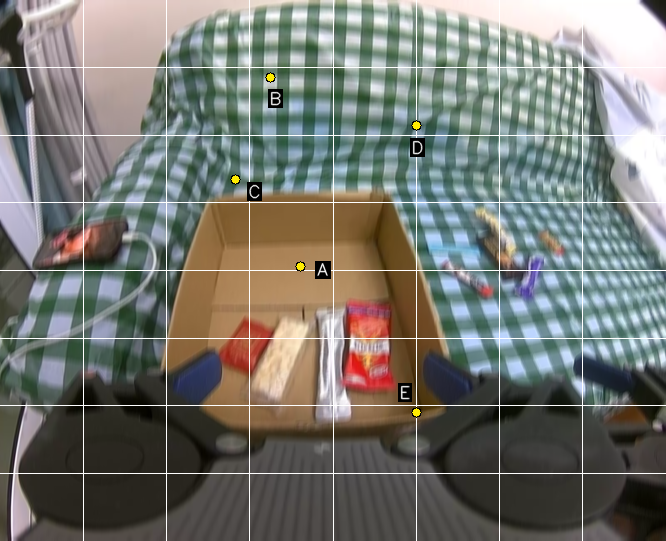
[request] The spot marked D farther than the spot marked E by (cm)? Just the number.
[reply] 31
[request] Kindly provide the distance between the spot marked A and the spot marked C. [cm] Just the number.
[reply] 30
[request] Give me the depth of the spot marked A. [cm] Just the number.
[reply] 50
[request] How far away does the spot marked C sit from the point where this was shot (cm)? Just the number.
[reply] 65
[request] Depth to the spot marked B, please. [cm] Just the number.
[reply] 59
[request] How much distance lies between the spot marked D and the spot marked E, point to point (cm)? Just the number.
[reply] 62
